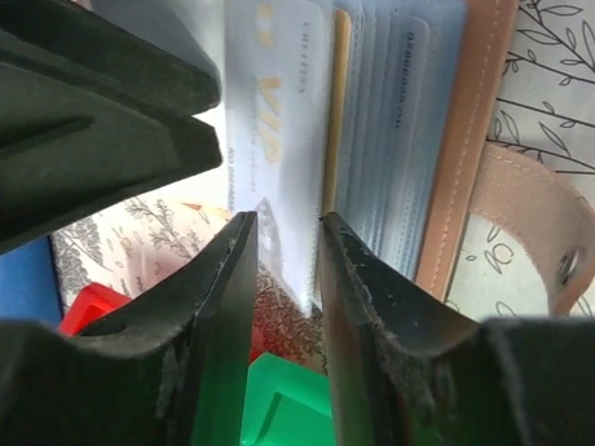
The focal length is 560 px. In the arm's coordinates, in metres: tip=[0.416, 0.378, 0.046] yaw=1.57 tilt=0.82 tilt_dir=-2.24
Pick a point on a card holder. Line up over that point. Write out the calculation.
Card holder: at (492, 184)
Spot straight below the gripper: (309, 207)
Error right in the image ≈ 0.040 m
Error up in the image ≈ 0.009 m
Image right, in the arm's axes = (cos(yaw), sin(yaw)) = (cos(1.57), sin(1.57)) = (0.001, 1.000)
Image up, in the arm's axes = (-sin(yaw), cos(yaw)) = (-1.000, 0.001)
Move = error right × image right + error up × image up = 0.040 × (0.001, 1.000) + 0.009 × (-1.000, 0.001) = (-0.009, 0.040) m
Target = tip + move = (0.416, 0.378) + (-0.009, 0.040) = (0.407, 0.418) m
Length of the move = √((-0.009)² + 0.040²) = 0.041 m
Already lined up (within 0.02 m)? 0.041 ≥ 0.02, so no
